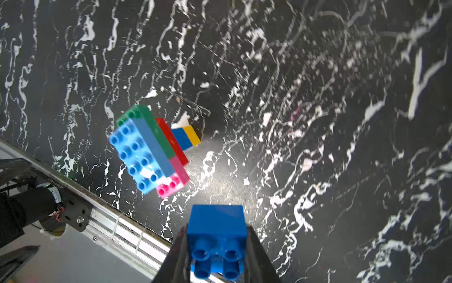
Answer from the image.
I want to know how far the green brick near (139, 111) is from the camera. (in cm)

16.5 centimeters

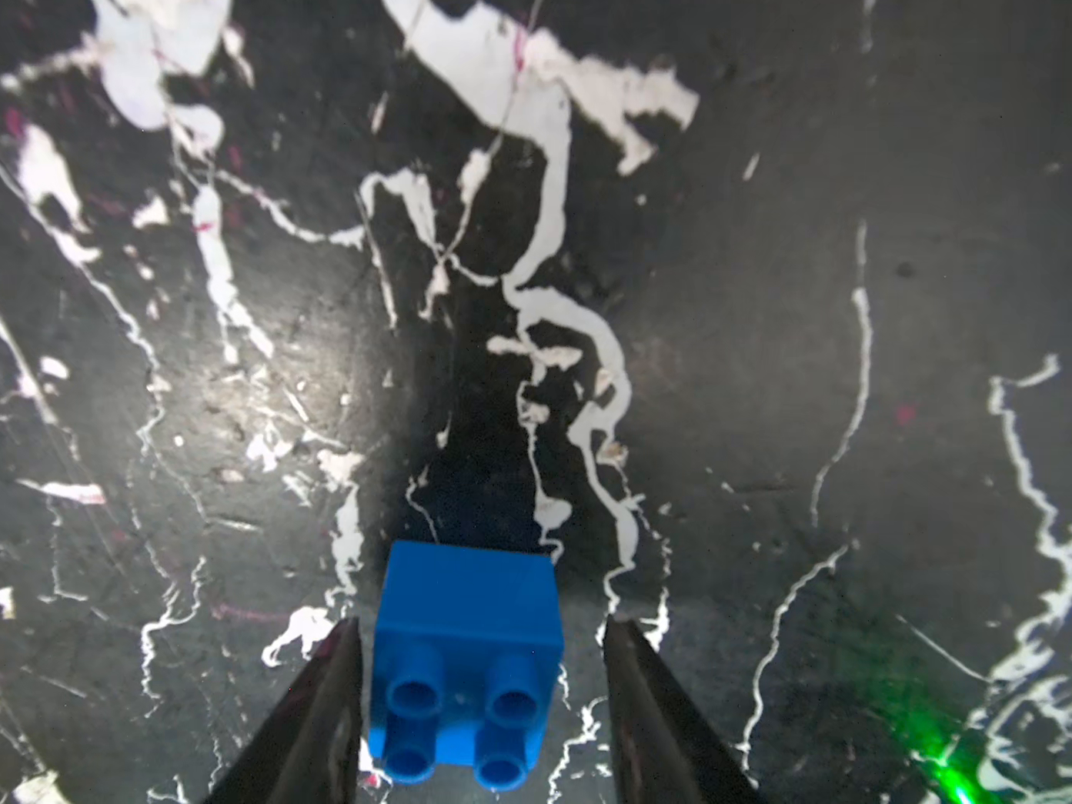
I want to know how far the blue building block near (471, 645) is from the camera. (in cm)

8.4 centimeters

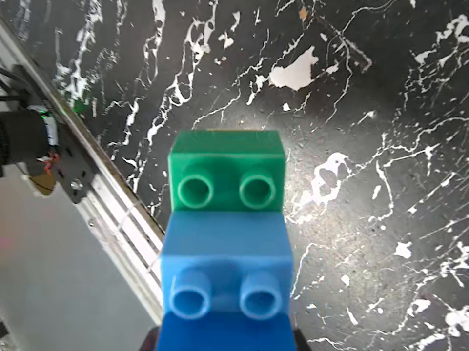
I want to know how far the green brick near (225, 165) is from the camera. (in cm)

8.9 centimeters

